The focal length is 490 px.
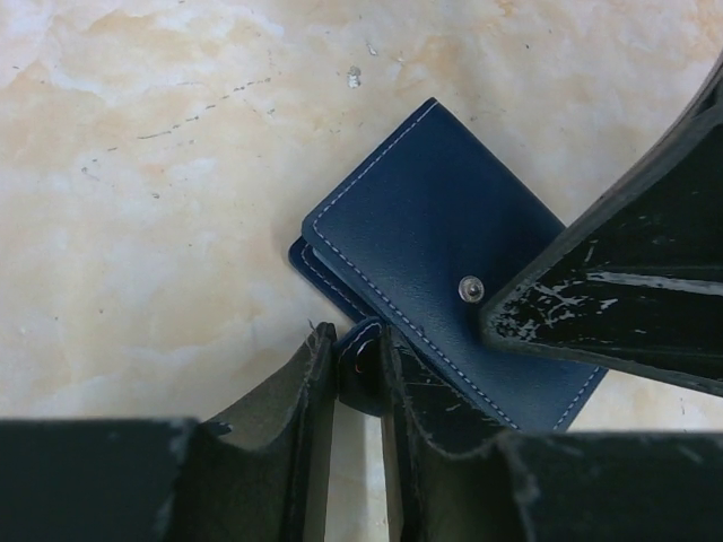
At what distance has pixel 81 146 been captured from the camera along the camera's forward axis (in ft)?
0.473

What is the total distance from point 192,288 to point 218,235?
0.72 inches

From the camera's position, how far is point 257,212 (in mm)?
156

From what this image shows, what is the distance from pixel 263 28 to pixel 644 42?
18.4 centimetres

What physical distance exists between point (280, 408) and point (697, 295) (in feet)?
0.313

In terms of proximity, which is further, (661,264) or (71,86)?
(71,86)

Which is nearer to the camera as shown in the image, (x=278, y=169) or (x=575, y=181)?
(x=278, y=169)

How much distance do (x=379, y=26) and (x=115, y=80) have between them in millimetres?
98

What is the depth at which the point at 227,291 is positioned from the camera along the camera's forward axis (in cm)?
14.8

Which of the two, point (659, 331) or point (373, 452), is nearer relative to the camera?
point (659, 331)

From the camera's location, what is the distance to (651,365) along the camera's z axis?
119 millimetres

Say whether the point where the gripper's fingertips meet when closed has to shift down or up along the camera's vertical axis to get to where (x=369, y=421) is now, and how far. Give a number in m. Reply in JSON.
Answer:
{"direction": "down", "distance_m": 0.028}

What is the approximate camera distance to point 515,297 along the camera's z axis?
0.134 meters

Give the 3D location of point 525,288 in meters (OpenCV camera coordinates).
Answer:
(0.044, 0.005, 0.132)

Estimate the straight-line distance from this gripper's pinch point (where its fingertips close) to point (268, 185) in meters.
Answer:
0.056

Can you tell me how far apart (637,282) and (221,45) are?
0.148 metres

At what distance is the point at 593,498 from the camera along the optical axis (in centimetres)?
3.0

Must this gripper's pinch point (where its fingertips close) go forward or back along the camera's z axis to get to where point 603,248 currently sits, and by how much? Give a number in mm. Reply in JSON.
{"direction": "back", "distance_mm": 31}

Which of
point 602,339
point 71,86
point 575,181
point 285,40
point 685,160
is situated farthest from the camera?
point 575,181

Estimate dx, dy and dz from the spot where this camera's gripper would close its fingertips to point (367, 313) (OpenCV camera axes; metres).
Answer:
(0.004, -0.006, -0.001)

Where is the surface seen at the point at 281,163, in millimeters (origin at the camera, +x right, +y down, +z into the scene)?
(-27, -36, 163)

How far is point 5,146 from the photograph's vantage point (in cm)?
13.8

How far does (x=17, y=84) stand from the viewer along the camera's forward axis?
14.2 cm

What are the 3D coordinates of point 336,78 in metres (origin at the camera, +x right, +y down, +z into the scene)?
(-0.009, -0.070, 0.177)

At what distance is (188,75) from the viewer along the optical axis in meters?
0.160

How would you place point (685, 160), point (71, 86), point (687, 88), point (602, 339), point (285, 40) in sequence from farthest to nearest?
point (687, 88)
point (285, 40)
point (71, 86)
point (602, 339)
point (685, 160)

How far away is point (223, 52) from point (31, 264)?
91 millimetres
